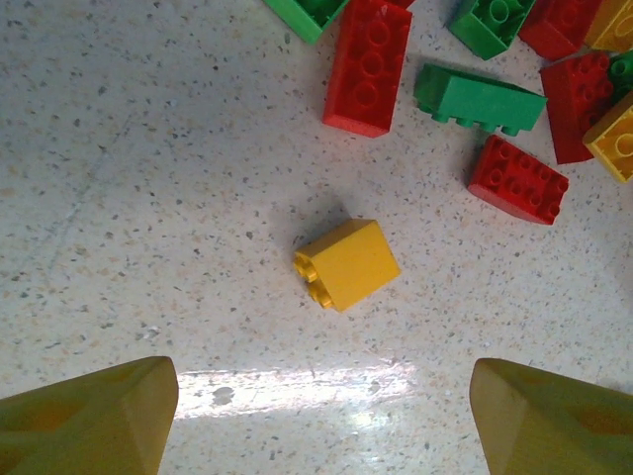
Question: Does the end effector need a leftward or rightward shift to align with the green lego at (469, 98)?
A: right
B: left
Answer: A

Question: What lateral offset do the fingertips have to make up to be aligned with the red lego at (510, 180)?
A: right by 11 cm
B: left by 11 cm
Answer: A

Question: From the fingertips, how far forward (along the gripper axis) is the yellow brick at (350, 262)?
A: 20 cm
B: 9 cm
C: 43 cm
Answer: B

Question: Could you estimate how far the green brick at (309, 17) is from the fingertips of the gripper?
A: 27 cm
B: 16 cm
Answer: B

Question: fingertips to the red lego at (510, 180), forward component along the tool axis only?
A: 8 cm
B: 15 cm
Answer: B

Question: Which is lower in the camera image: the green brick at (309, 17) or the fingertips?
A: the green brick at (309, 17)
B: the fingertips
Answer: B

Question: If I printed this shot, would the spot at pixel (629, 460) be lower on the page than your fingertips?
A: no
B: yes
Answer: B

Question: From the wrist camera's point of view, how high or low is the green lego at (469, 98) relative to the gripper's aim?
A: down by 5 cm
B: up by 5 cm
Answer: B

